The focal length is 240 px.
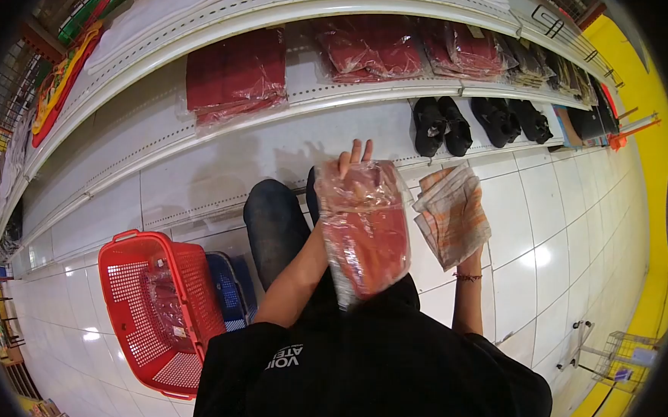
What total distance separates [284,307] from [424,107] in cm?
73.1

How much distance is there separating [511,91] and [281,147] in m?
0.718

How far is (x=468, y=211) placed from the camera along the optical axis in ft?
1.309

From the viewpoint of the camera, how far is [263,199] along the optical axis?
21.26 inches

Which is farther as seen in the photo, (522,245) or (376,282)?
(522,245)

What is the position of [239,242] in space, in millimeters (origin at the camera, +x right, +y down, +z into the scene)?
(-352, 127, 816)

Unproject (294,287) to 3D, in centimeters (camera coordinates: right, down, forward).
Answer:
(-6.4, 13.0, 36.7)

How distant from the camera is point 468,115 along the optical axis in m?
0.727

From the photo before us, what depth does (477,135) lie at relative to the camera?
2.367 ft

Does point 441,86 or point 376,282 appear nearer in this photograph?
point 376,282

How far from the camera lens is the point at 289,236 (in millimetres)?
509

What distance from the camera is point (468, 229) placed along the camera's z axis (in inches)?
15.36

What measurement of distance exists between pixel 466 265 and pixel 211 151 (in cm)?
76.0

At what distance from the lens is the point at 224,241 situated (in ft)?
2.659

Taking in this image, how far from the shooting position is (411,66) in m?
0.381

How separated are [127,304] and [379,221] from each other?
2.213 ft

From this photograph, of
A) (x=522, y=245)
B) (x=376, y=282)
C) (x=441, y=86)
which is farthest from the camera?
(x=522, y=245)

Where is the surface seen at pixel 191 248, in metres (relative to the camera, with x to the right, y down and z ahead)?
(-0.342, 0.096, 0.487)

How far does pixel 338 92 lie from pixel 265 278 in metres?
0.427

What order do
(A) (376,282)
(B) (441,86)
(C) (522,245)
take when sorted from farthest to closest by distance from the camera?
(C) (522,245) → (B) (441,86) → (A) (376,282)

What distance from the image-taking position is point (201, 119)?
36.4 centimetres

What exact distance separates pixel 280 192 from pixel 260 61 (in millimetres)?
296
